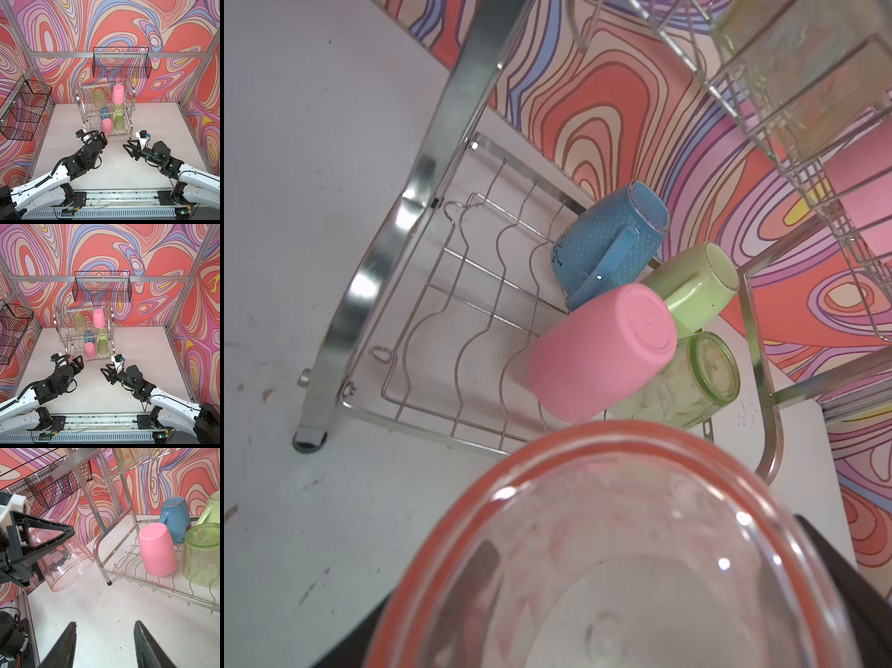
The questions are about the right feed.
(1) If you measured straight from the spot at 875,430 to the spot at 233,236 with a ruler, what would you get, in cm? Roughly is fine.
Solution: ~99 cm
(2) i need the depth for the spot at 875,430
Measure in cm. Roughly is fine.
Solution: ~67 cm
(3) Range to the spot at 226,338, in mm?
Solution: ~272 mm
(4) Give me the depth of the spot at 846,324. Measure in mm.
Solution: ~621 mm
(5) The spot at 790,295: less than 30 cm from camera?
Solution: no
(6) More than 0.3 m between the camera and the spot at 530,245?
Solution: yes
